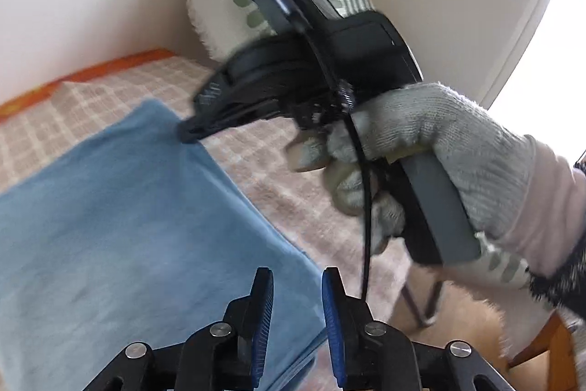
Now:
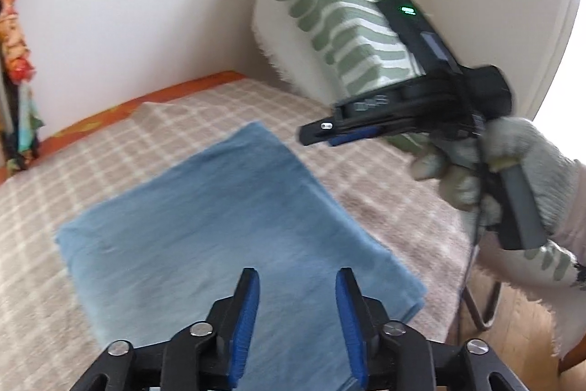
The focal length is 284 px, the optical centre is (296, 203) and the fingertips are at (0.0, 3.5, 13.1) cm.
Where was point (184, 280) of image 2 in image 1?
[62, 285]
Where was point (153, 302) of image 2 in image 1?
[33, 311]
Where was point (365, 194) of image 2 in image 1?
[284, 185]
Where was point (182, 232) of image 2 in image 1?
[65, 229]
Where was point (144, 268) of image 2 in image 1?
[26, 271]
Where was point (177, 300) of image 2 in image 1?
[55, 309]
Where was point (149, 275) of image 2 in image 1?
[30, 279]
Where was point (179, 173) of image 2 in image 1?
[68, 160]
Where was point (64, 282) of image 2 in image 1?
out of view
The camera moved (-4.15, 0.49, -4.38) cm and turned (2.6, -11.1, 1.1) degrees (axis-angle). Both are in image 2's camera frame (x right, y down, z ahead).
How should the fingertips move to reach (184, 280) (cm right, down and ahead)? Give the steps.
In image 1: (62, 285)
Lens distortion: too large to triangulate
Depth by eye ≈ 21.1 cm
Right of the camera ≈ -9.1 cm
Down from the camera ≈ 6.2 cm
From the fingertips = (right, down, depth) - fingertips = (-9.1, 6.2, 21.1) - (0.0, 3.5, 13.1) = (-9.1, 2.7, 8.0) cm
Between the fingers? no
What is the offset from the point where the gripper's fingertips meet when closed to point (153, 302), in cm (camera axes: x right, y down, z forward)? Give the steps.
In image 1: (33, 311)
Lens distortion: too large to triangulate
Depth by eye ≈ 19.4 cm
Right of the camera ≈ -11.3 cm
Down from the camera ≈ 7.9 cm
From the fingertips = (right, down, depth) - fingertips = (-11.3, 7.9, 19.4) - (0.0, 3.5, 13.1) = (-11.3, 4.4, 6.3) cm
Between the fingers? no
